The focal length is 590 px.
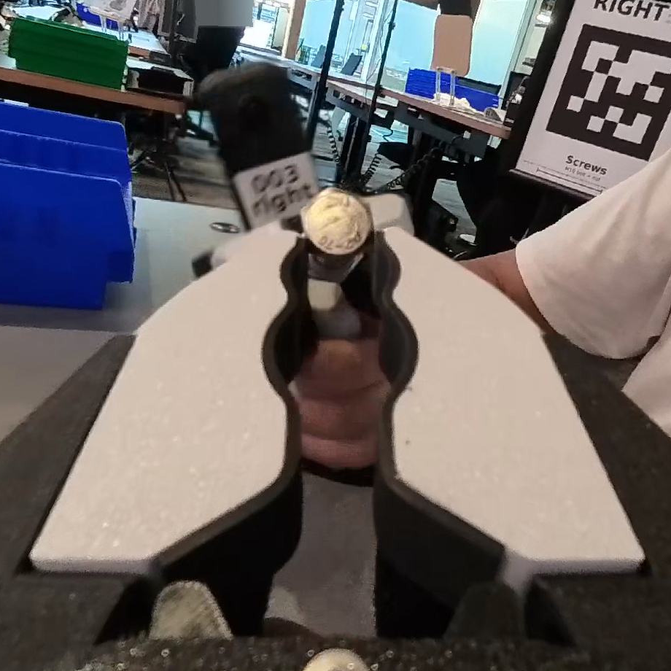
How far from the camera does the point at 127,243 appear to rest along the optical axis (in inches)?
15.98

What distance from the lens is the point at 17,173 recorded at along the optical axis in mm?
357

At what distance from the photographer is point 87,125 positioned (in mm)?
548

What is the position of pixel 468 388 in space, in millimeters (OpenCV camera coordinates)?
(19, 7, 85)

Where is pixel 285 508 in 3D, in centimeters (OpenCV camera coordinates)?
(-0.6, 2.0, 7.3)

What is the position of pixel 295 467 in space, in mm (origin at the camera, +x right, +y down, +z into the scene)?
(-5, 16, 74)

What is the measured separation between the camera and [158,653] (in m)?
0.054

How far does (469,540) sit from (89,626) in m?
0.040

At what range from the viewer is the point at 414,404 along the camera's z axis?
0.083m

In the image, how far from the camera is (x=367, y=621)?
256 millimetres

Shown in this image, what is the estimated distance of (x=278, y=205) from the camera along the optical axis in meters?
0.295

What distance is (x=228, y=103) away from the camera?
0.872ft

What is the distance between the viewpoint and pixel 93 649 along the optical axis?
0.059 meters
